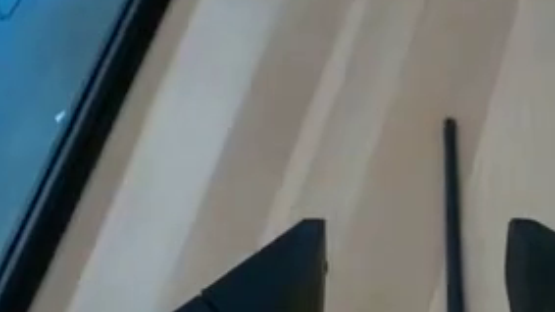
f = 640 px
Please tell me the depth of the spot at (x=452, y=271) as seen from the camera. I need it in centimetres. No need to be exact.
24 cm
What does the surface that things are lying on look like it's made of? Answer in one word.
Wood
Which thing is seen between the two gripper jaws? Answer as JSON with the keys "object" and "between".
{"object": "thin straight rod", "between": "gripper jaws"}
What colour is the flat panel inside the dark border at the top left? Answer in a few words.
Blue
